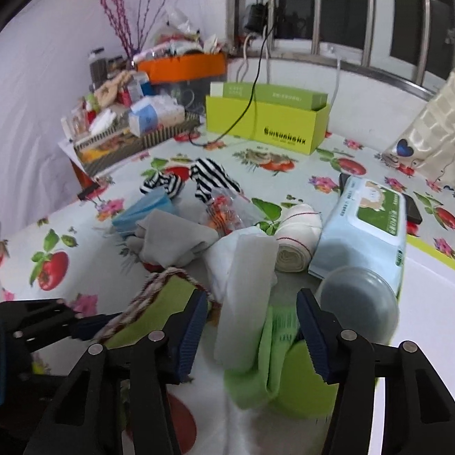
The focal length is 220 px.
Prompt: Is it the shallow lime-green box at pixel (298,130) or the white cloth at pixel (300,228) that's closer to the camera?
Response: white cloth

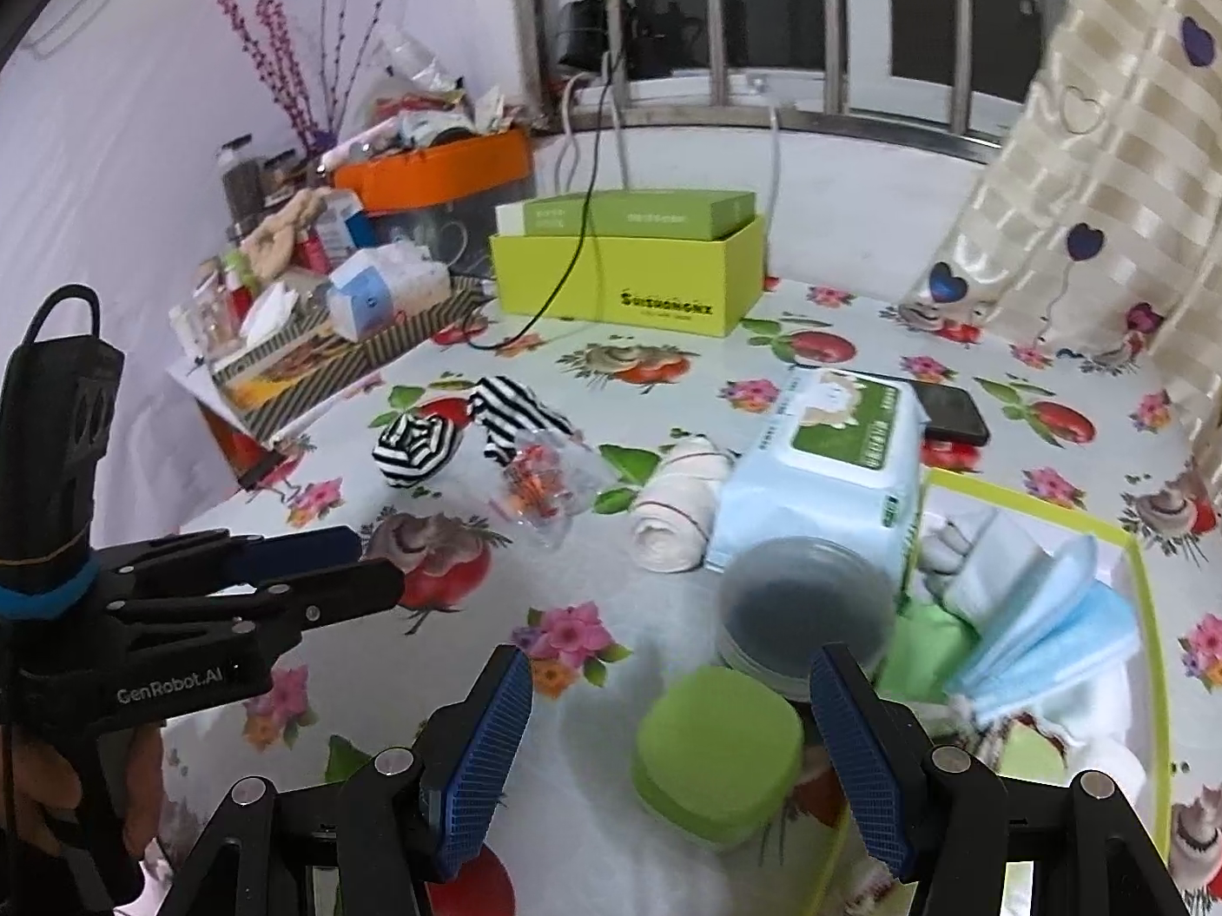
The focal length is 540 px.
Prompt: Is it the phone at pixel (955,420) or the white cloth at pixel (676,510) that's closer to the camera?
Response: white cloth

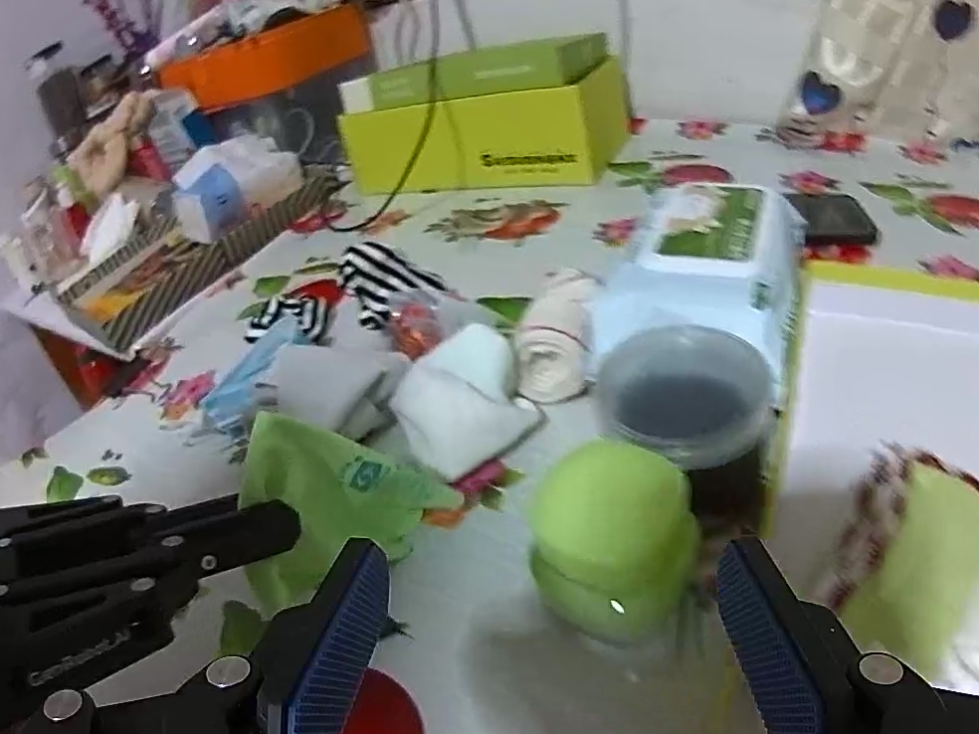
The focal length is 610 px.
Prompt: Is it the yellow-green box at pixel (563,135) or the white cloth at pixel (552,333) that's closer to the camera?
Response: white cloth

